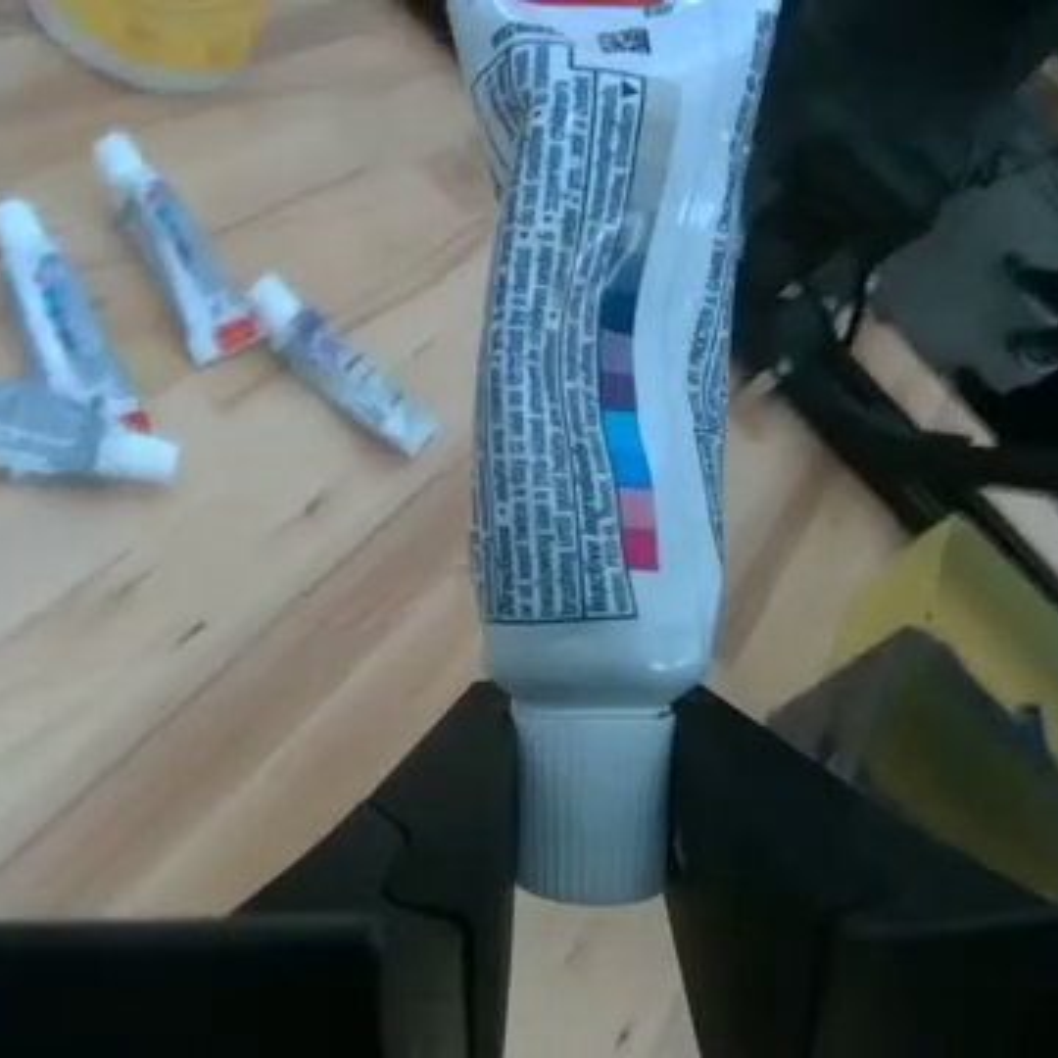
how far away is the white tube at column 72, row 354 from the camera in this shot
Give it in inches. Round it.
14

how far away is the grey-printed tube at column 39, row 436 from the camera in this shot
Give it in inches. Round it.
13

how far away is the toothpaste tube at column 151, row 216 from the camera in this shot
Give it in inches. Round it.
15

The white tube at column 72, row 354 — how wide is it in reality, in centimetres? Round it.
3

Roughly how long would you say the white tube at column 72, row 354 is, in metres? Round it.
0.09

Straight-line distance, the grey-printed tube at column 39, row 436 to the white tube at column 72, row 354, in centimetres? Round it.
4

